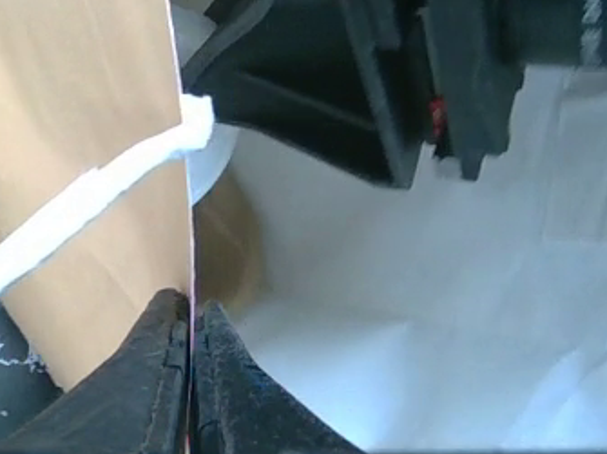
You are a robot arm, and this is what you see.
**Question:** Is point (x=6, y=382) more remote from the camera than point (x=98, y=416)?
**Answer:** Yep.

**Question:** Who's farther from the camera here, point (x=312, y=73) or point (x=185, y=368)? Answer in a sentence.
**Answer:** Point (x=312, y=73) is the farther one.

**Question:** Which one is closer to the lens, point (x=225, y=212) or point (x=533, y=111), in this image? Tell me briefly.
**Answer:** Should be point (x=533, y=111).

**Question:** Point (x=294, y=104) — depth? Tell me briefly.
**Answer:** Maybe 21.1 centimetres.

